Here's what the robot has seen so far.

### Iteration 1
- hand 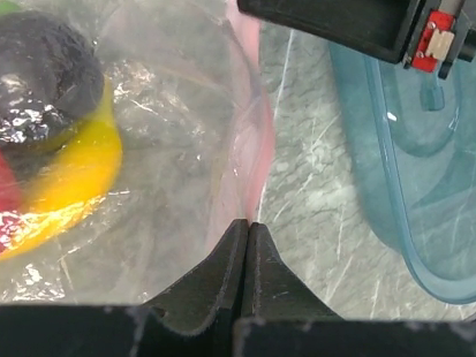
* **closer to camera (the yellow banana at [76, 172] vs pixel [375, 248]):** The yellow banana at [76, 172]

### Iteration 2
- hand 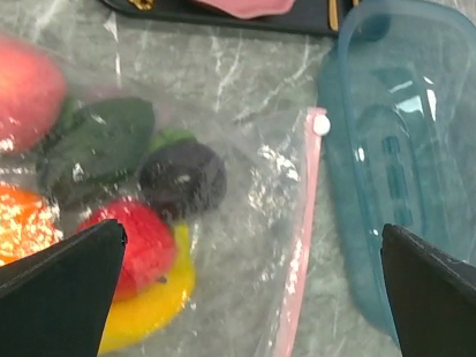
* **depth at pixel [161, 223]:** 0.32m
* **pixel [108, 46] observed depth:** 0.37m
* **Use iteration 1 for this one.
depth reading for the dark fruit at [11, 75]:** 0.20m
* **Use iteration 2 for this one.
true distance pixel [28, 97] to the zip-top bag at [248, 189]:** 0.20m
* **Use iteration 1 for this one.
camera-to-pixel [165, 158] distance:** 0.28m
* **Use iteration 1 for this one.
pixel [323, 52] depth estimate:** 0.33m
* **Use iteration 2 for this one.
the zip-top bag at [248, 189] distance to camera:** 0.42m
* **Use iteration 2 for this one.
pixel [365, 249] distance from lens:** 0.41m
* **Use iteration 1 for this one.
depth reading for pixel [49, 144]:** 0.21m
